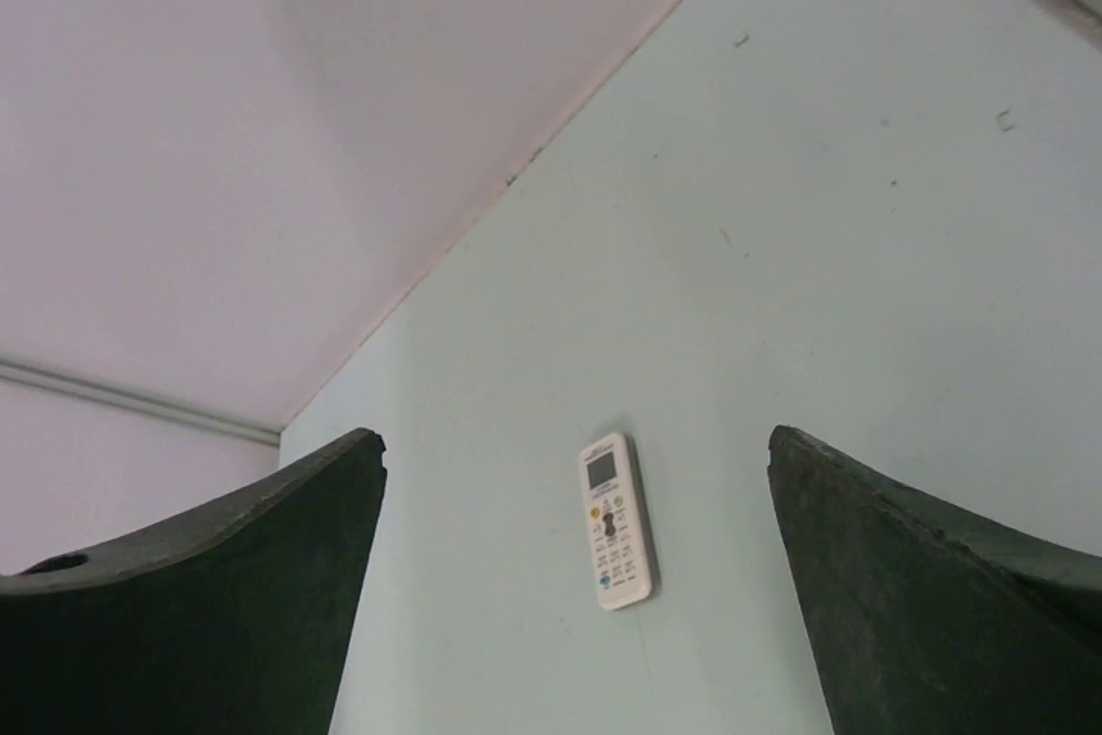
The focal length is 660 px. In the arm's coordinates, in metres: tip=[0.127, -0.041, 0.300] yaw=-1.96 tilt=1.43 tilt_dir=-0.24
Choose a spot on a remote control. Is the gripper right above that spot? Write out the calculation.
Remote control: at (614, 521)
Where the gripper would land: (1002, 592)
Gap right in the picture ≈ -0.248 m
Gap up in the picture ≈ 0.081 m
Picture right, in the arm's axes = (cos(yaw), sin(yaw)) = (cos(-1.96), sin(-1.96)) = (-0.379, -0.925)
Picture up, in the arm's axes = (-sin(yaw), cos(yaw)) = (0.925, -0.379)
Move = gap right * picture right + gap up * picture up = -0.248 * (-0.379, -0.925) + 0.081 * (0.925, -0.379) = (0.169, 0.199) m
New position = tip + move = (0.127, -0.041) + (0.169, 0.199) = (0.296, 0.158) m
Length of the move = sqrt(0.169^2 + 0.199^2) = 0.261 m
Lined up (within 0.02 m)? 0.261 >= 0.02, so no
